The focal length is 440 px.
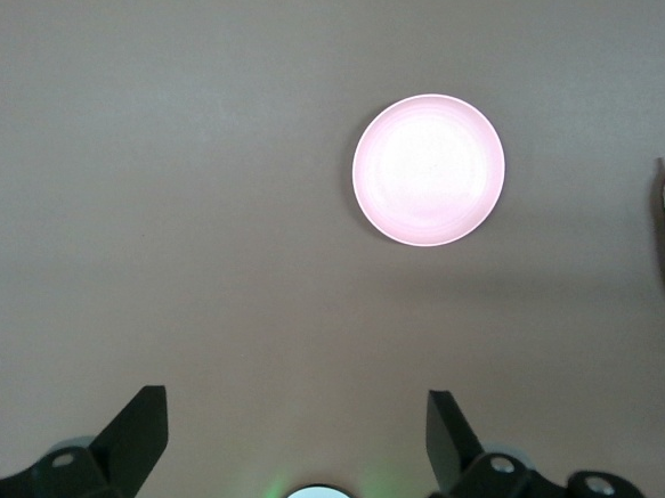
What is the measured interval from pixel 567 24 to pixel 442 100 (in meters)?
0.19

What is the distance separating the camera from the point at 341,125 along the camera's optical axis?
60.1cm

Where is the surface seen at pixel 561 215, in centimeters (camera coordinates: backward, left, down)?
(-61.4, -31.7, -4.6)

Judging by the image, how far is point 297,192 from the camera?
62.3 centimetres

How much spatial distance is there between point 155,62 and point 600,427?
0.84m

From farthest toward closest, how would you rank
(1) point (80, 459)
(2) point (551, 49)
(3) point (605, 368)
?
1. (3) point (605, 368)
2. (2) point (551, 49)
3. (1) point (80, 459)

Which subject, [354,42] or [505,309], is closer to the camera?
[354,42]

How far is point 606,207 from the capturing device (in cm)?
61.0

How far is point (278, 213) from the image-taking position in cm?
63.0

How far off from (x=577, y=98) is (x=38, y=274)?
81.3 centimetres

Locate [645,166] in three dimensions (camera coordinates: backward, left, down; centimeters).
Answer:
(-59.6, -42.0, -11.0)

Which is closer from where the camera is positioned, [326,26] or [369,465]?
[326,26]

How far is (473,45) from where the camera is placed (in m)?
0.57

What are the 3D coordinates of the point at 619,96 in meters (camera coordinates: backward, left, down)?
(-0.578, -0.375, -0.200)

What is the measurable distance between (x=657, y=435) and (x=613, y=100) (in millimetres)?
507

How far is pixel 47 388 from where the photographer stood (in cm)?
70.8

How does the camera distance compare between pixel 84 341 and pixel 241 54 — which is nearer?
pixel 241 54

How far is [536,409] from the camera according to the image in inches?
26.68

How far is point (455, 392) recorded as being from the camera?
67.7cm

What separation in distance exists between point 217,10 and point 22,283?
501 millimetres

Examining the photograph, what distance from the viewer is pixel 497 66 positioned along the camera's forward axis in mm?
576

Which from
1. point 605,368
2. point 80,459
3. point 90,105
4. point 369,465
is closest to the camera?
point 80,459

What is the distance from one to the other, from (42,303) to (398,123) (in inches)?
23.66
